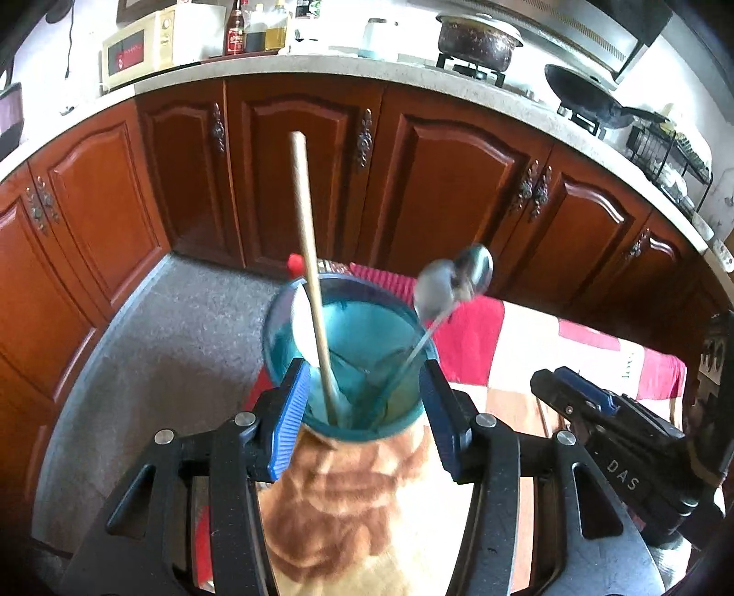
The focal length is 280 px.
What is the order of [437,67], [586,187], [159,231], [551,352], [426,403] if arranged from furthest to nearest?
[159,231] → [437,67] → [586,187] → [551,352] → [426,403]

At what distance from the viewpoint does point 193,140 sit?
2.038 ft

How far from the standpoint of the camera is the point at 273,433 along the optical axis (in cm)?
7.3

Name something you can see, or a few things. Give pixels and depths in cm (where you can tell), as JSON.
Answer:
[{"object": "pale counter", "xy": [320, 63], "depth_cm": 43.8}, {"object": "teal cup", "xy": [353, 348], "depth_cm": 22.6}, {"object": "wok", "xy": [592, 96]}, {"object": "microwave", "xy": [137, 50]}, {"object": "pot", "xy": [477, 41]}, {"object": "long wooden stick", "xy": [309, 256], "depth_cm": 13.7}]

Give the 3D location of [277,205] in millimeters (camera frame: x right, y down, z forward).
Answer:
(-247, -273, 762)

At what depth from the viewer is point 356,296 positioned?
0.746 feet

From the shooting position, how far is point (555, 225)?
603mm

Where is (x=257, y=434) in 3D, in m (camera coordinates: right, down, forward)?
(-0.031, 0.040, 0.073)

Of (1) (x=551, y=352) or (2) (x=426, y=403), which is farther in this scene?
(1) (x=551, y=352)

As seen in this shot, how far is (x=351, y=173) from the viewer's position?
64.9cm

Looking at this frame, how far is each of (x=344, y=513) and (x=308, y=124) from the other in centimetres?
71.9

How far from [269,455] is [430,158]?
65.4cm

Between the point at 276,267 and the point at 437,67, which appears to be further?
the point at 276,267

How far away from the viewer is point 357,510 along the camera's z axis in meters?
0.210

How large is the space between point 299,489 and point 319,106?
2.276 ft

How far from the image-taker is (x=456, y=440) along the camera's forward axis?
0.072 metres

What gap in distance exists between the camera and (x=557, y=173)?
1.657 feet

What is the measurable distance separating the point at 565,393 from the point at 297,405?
15.0 centimetres
